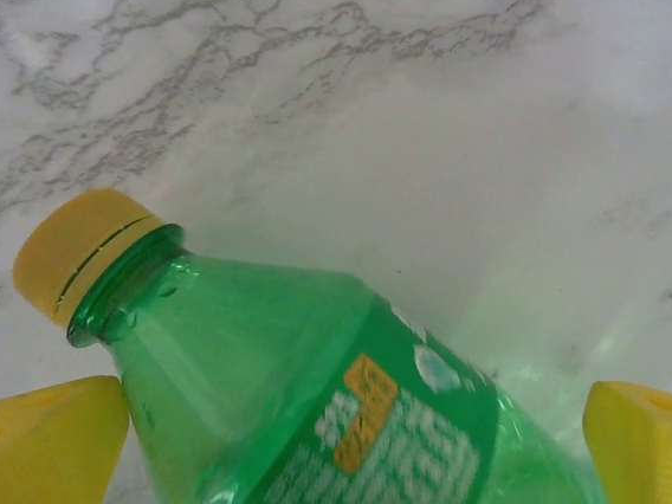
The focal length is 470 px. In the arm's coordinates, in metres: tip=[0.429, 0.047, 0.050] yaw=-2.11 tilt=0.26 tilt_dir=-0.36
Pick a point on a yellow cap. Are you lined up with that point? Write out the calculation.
Yellow cap: pixel (73, 246)
Spot straight below the gripper: (363, 330)
Gap right in the picture ≈ -0.054 m
Gap up in the picture ≈ 0.032 m
Picture right, in the arm's axes = (cos(yaw), sin(yaw)) = (cos(-2.11), sin(-2.11)) = (-0.513, -0.858)
Picture up, in the arm's axes = (-sin(yaw), cos(yaw)) = (0.858, -0.513)
Move = gap right * picture right + gap up * picture up = -0.054 * (-0.513, -0.858) + 0.032 * (0.858, -0.513) = (0.055, 0.030) m
Target = tip + move = (0.429, 0.047) + (0.055, 0.030) = (0.484, 0.077) m
Length of the move = sqrt(0.055^2 + 0.030^2) = 0.063 m
Lined up (within 0.02 m)? 0.063 >= 0.02, so no
